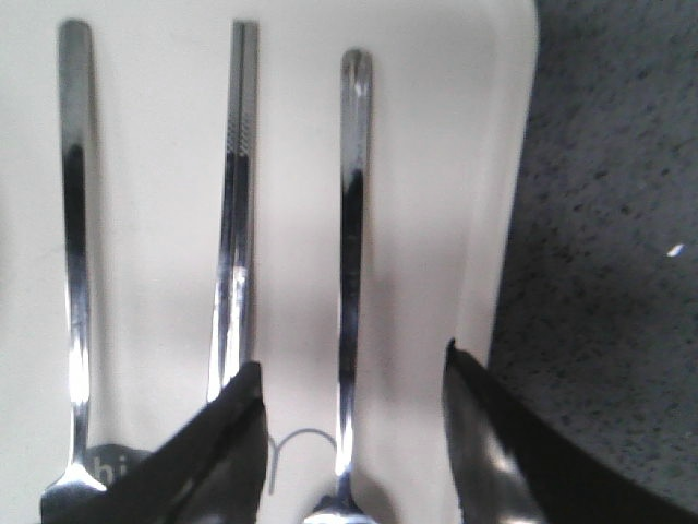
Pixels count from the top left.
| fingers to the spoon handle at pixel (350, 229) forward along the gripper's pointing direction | 7 cm. |
